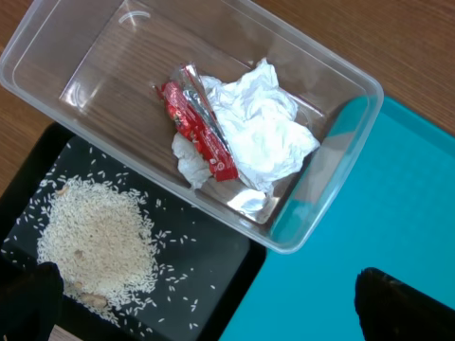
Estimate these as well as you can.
the red wrapper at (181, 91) relative to gripper (cm; count right and up and forward as positive) = (-3, 1, 26)
the black tray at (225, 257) horizontal side vs hand = right
the black tray ahead of fingertips along the tool axis (cm) = 21
